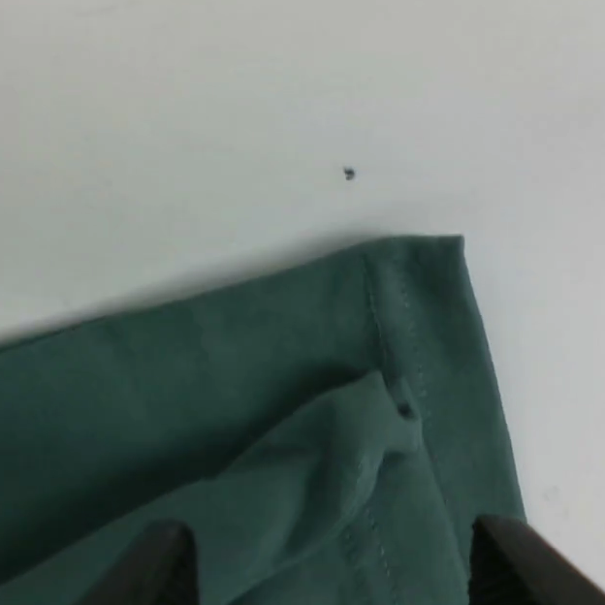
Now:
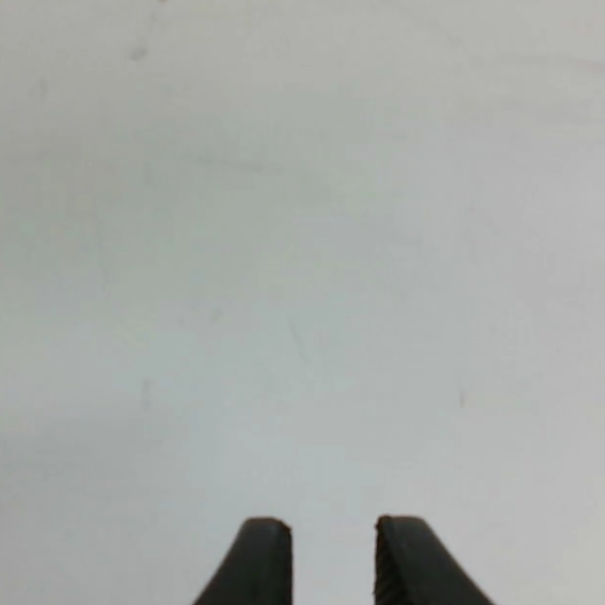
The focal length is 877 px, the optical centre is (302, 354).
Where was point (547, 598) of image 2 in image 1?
out of view
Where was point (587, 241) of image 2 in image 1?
out of view
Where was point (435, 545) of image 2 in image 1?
on the gripper
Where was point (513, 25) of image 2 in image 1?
out of view
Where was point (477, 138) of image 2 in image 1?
out of view
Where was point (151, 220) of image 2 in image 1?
out of view
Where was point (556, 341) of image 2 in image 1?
out of view
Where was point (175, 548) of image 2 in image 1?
out of view
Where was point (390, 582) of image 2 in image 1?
on the gripper
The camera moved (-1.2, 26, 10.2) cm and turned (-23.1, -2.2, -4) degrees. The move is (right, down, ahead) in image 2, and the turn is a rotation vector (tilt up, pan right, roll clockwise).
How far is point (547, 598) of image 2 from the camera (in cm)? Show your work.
Match in image 1: out of view, so can't triangulate
Depth by eye ≈ 20.7 cm
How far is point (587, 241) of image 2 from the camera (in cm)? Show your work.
Match in image 1: out of view, so can't triangulate
Depth by eye ≈ 17.8 cm
